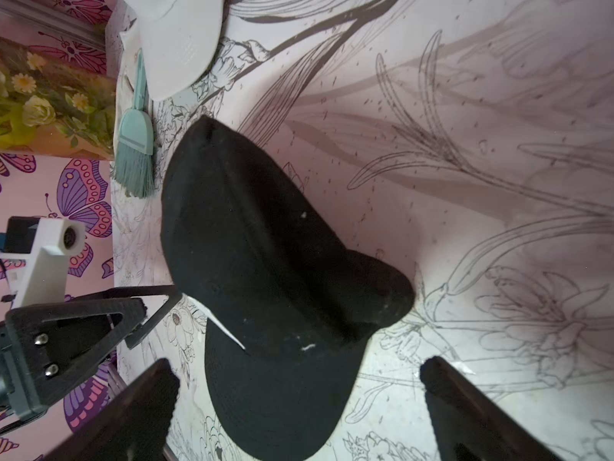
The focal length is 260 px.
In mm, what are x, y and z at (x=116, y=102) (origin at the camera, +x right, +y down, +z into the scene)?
(-335, -208, 437)

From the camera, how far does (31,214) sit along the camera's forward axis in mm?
517

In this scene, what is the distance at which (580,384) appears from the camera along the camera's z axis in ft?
0.34

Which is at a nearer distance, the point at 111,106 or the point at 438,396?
the point at 438,396

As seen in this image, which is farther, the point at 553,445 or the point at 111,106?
the point at 111,106

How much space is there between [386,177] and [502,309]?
79 mm

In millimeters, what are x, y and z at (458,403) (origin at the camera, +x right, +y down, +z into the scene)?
(44, 47, 78)

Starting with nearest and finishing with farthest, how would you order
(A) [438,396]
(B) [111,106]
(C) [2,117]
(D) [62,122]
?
(A) [438,396]
(C) [2,117]
(D) [62,122]
(B) [111,106]

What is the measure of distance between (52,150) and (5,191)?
19.0 cm

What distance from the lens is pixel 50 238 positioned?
8.66 inches

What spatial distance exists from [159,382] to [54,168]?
27.71 inches

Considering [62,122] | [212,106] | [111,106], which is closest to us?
[212,106]

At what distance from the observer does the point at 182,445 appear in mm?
349

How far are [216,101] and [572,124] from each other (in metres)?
0.27

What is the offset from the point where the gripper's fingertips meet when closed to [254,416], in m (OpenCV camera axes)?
(-0.045, 0.106, 0.136)

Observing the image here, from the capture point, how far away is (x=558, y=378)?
108mm

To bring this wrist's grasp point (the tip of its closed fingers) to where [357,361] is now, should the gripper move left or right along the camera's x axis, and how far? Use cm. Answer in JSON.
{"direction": "right", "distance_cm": 3.4}

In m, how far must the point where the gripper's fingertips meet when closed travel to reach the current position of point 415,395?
0.09

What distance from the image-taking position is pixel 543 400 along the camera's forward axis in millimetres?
111

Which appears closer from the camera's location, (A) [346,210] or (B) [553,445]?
(B) [553,445]

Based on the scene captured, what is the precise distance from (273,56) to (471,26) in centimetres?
13.9

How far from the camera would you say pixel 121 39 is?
46.6 centimetres

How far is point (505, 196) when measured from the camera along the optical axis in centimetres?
11.5

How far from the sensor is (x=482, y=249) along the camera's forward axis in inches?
4.78

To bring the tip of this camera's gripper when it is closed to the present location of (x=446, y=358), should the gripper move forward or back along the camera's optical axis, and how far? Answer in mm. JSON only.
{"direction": "forward", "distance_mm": 37}

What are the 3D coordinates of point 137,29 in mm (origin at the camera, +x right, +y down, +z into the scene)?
(-265, -293, 389)

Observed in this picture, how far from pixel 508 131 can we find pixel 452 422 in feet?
0.35
